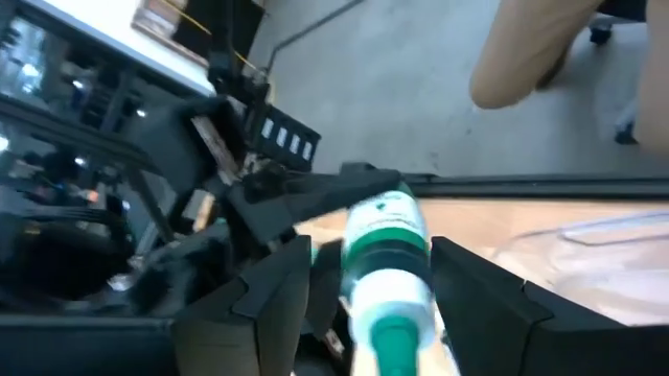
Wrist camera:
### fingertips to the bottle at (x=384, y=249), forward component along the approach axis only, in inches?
0.3

